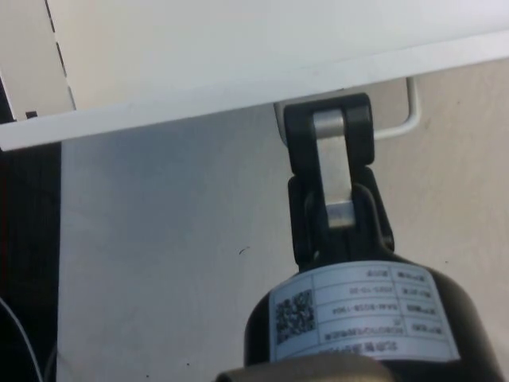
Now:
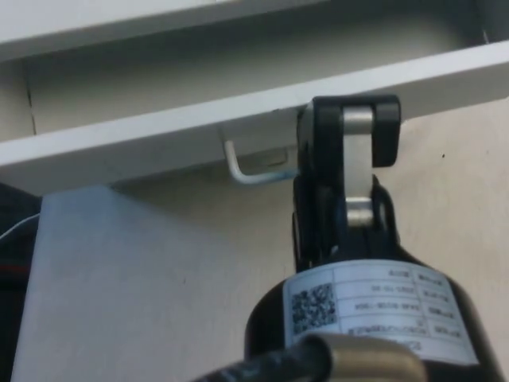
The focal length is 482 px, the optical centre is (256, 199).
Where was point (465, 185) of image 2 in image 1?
out of view
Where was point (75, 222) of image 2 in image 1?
out of view
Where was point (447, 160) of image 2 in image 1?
out of view
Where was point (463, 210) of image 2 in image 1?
out of view
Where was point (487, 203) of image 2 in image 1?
out of view
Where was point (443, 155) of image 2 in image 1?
out of view
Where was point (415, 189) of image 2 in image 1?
out of view
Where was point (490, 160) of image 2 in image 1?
out of view
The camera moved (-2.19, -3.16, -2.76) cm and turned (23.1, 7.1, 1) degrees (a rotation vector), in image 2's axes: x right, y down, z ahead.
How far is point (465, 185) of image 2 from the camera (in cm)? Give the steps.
Match in image 1: out of view, so can't triangulate
Estimated depth ≈ 57.1 cm
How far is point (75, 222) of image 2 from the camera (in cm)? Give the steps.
Match in image 1: out of view, so can't triangulate
Estimated depth ≈ 57.0 cm
